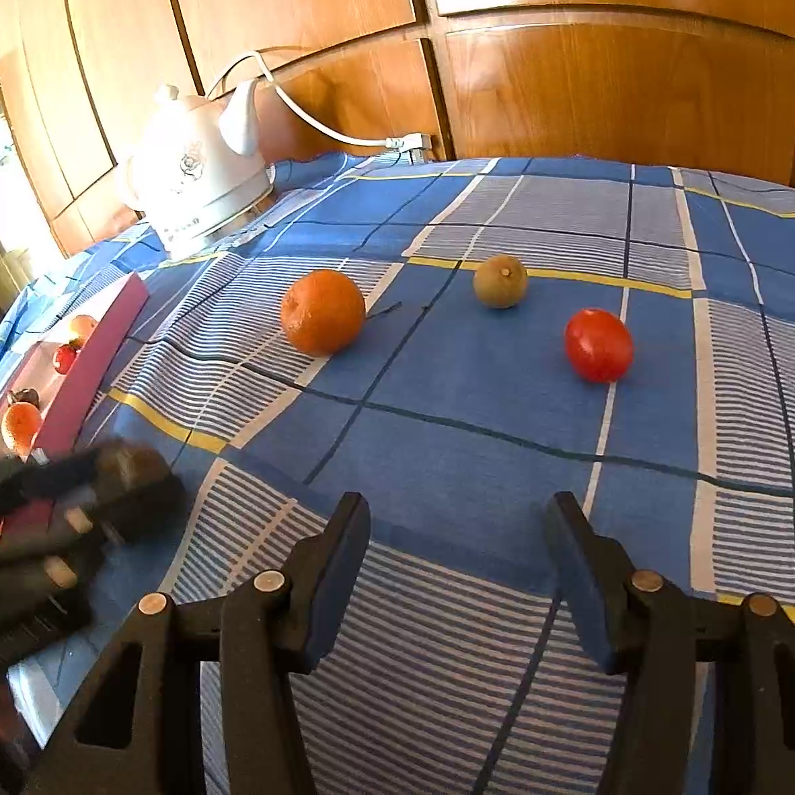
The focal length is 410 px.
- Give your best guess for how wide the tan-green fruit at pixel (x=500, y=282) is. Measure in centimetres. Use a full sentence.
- From the image, the width of the tan-green fruit at pixel (x=500, y=282) is estimated at 2.6 cm.
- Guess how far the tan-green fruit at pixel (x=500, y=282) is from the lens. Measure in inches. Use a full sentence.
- Along the camera's viewing axis, the tan-green fruit at pixel (x=500, y=282) is 7.3 in out.
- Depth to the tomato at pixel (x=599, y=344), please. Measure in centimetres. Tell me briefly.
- The depth of the tomato at pixel (x=599, y=344) is 14.7 cm.
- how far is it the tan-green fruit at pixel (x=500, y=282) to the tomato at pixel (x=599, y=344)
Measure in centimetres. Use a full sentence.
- The actual distance between the tan-green fruit at pixel (x=500, y=282) and the tomato at pixel (x=599, y=344) is close to 6.1 cm.
